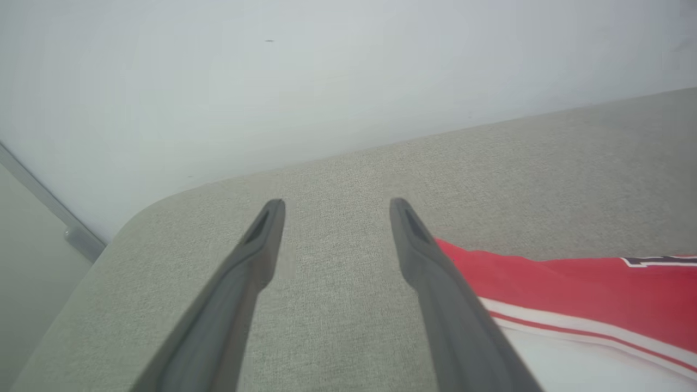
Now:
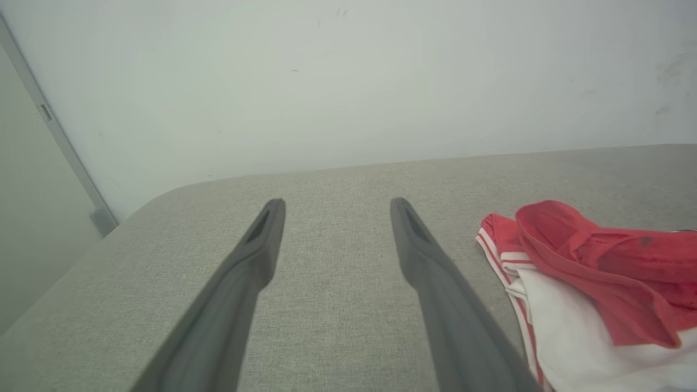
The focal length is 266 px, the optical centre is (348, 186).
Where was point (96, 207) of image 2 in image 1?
[69, 227]
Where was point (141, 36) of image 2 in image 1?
[69, 22]
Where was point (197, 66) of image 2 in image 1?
[146, 51]
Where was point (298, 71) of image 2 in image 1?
[273, 43]
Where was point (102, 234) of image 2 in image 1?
[85, 255]
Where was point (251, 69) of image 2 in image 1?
[214, 47]
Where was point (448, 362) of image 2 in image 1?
on the gripper
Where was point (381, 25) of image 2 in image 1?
out of view
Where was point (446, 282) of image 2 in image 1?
on the gripper
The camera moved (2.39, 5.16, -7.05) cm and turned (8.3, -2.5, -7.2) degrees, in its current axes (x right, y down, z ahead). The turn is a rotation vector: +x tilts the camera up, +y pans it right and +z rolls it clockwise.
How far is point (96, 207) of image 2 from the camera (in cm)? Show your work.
Same point in image 1: (69, 227)
Lens distortion: too large to triangulate
Estimated depth ≈ 71.4 cm
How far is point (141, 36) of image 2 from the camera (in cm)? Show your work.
Same point in image 1: (69, 22)
Lens distortion: too large to triangulate
Estimated depth ≈ 53.3 cm
